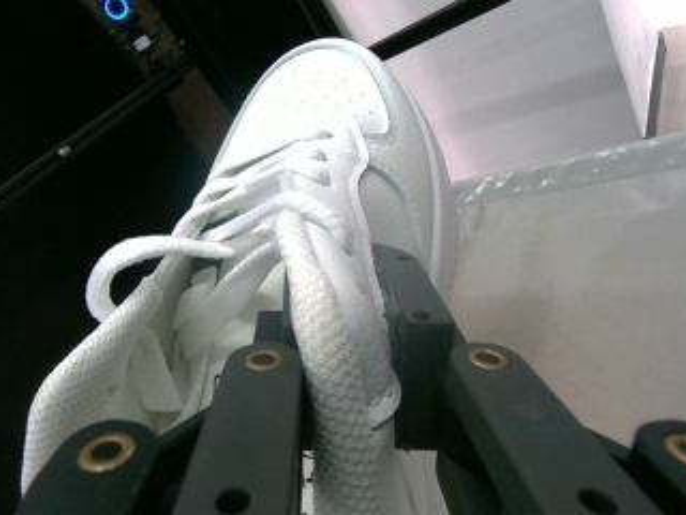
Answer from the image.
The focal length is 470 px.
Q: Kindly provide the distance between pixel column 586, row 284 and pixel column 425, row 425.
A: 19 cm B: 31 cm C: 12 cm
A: A
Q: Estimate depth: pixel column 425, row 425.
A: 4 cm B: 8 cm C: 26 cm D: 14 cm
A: B
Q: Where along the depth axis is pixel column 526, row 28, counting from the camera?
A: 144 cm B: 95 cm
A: A
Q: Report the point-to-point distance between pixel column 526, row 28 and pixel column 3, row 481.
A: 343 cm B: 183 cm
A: B
